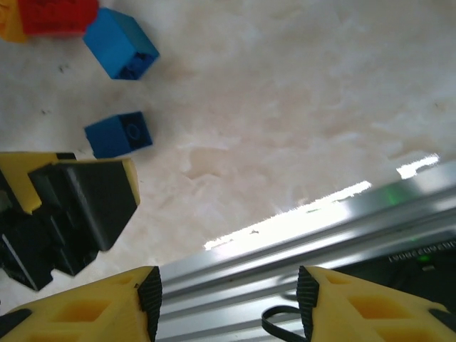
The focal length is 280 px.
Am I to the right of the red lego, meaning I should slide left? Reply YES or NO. YES
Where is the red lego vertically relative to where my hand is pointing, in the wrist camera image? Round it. Up by 4 in
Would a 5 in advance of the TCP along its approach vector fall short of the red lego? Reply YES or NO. YES
